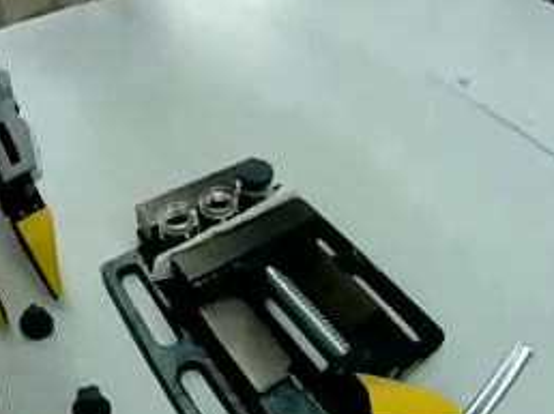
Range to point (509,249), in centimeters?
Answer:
28.8 cm
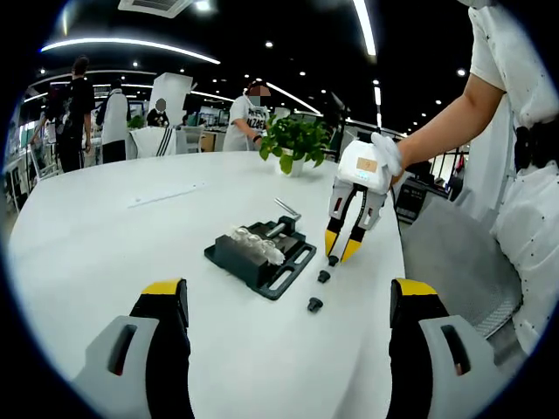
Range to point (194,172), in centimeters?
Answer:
70.5 cm
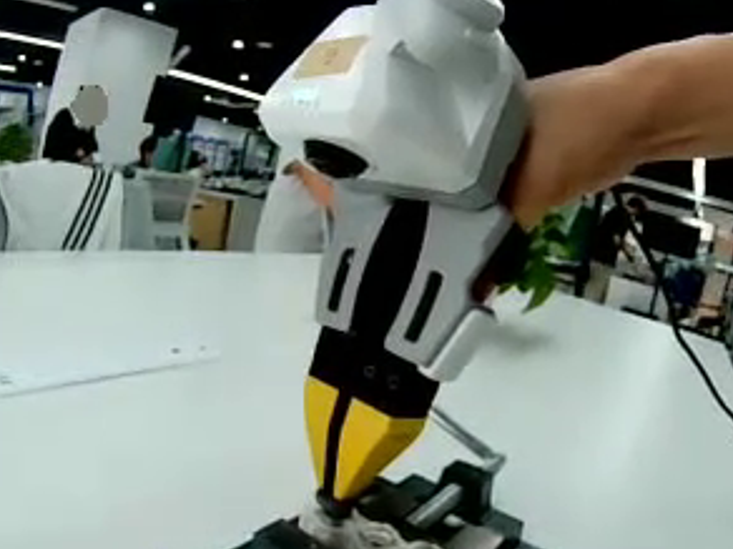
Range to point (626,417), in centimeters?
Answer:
61.5 cm
